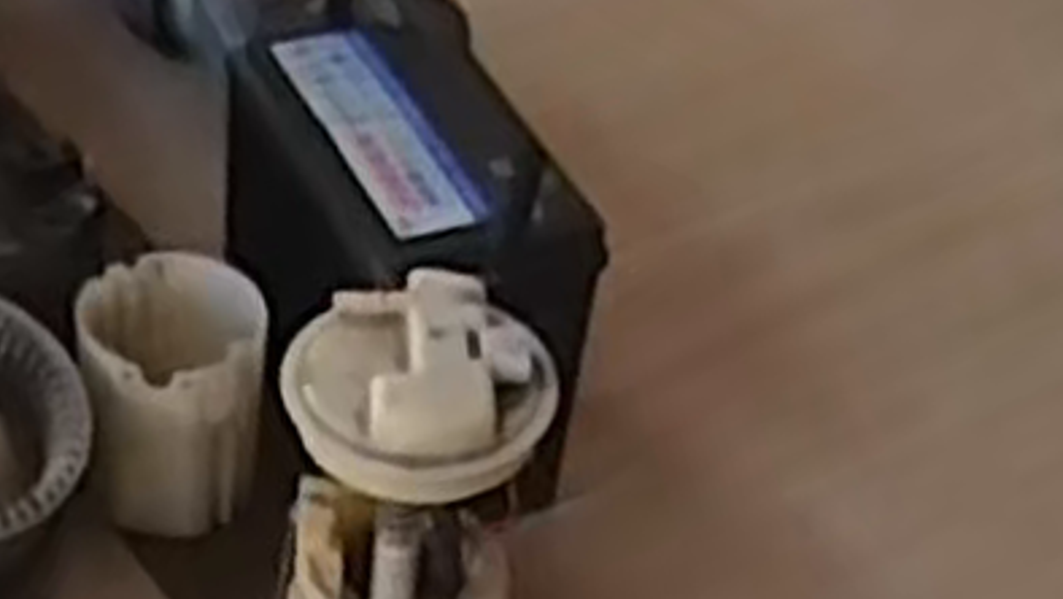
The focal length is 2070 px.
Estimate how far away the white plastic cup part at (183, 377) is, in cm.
112.4
